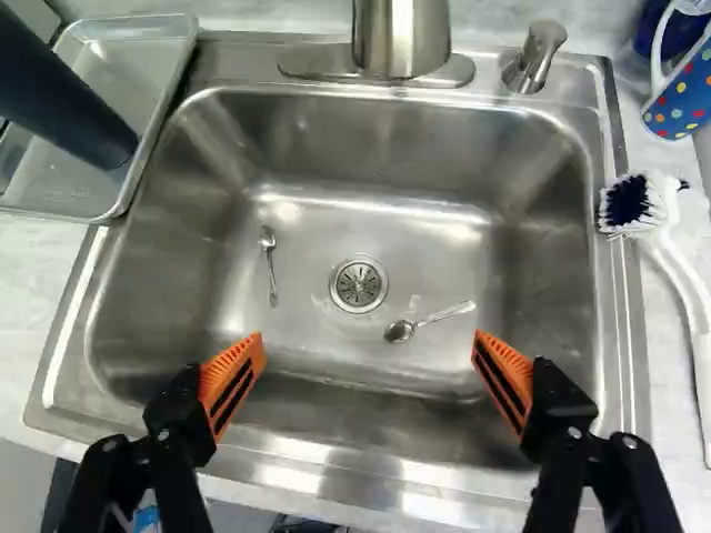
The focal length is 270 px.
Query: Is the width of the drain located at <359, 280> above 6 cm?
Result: yes
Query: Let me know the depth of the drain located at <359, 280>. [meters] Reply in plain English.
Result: The z-distance from the camera to the drain located at <359, 280> is 0.490 m.
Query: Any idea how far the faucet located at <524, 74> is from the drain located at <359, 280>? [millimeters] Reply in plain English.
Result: The real-world distance between the faucet located at <524, 74> and the drain located at <359, 280> is approximately 368 mm.
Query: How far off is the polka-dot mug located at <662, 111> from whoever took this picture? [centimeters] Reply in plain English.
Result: In camera coordinates, the polka-dot mug located at <662, 111> has a depth of 28.9 cm.
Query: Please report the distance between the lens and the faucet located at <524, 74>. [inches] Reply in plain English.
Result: The faucet located at <524, 74> appears at a camera distance of 12.6 in.
